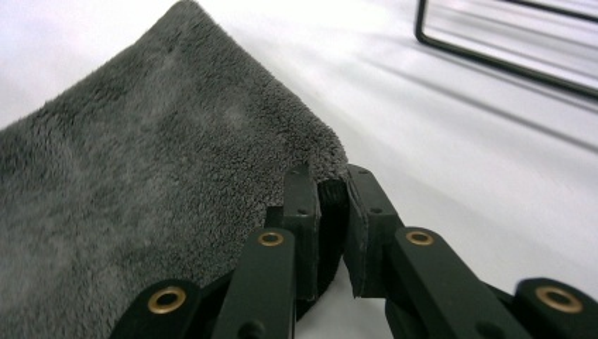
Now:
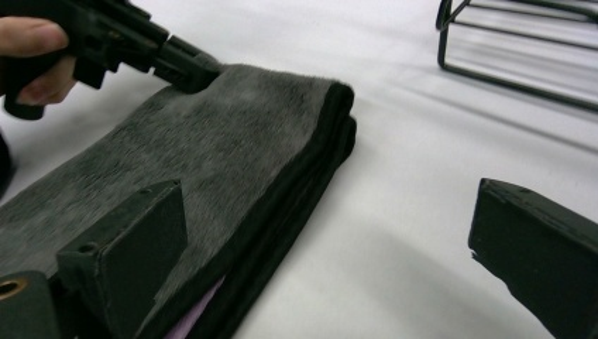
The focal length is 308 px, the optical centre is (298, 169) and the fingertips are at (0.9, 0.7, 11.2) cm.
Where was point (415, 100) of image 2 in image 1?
[388, 81]
